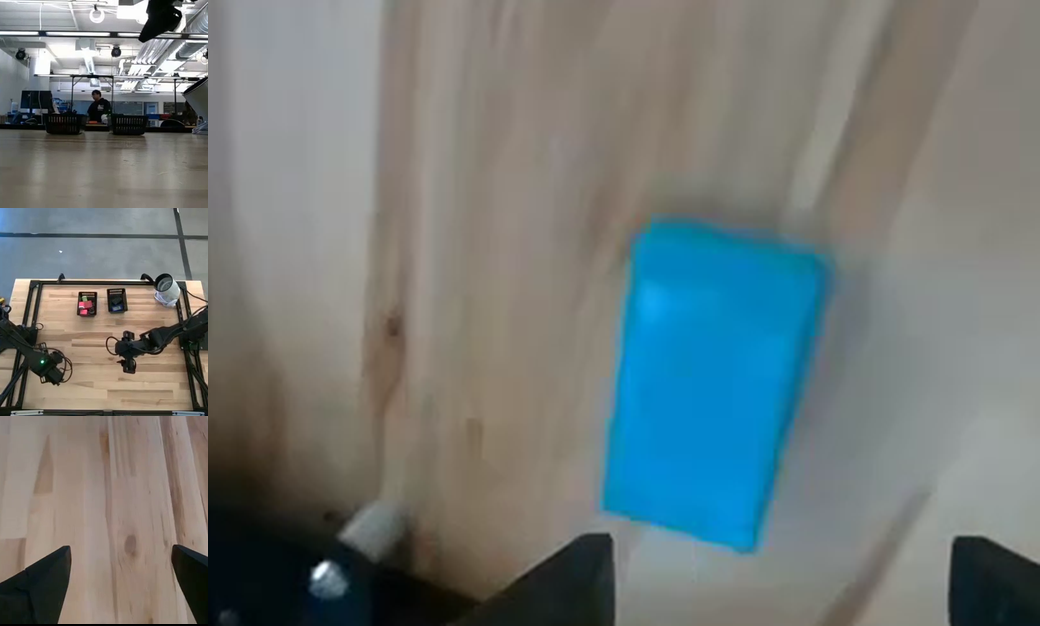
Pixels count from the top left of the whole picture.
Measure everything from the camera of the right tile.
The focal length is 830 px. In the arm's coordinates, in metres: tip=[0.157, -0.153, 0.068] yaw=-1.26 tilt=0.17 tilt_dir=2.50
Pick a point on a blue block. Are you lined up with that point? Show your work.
Blue block: pixel (714, 385)
Where the gripper would land: (792, 398)
Offset right in the picture ≈ -0.016 m
Offset up in the picture ≈ 0.001 m
Picture right, in the arm's axes = (cos(yaw), sin(yaw)) = (cos(-1.26), sin(-1.26)) = (0.306, -0.952)
Picture up, in the arm's axes = (-sin(yaw), cos(yaw)) = (0.952, 0.306)
Move = offset right * picture right + offset up * picture up = -0.016 * (0.306, -0.952) + 0.001 * (0.952, 0.306) = (-0.004, 0.016) m
New position = tip + move = (0.157, -0.153) + (-0.004, 0.016) = (0.153, -0.137) m
Distance to move = sqrt((-0.004)^2 + 0.016^2) = 0.016 m
Lined up (within 0.02 m)? 0.016 < 0.02, so yes
